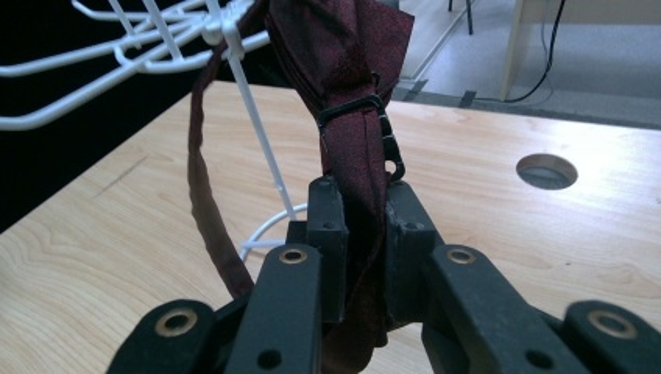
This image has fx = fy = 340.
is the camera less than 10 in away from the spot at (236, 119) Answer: No
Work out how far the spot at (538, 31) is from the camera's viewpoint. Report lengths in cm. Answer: The camera is 130.9 cm from the spot at (538, 31).
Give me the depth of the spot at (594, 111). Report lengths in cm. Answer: About 129.4 cm from the camera.
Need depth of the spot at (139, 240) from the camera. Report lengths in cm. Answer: Depth: 35.6 cm.
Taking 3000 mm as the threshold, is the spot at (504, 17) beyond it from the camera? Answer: No
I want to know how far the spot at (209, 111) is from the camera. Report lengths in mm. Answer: Its depth is about 528 mm.
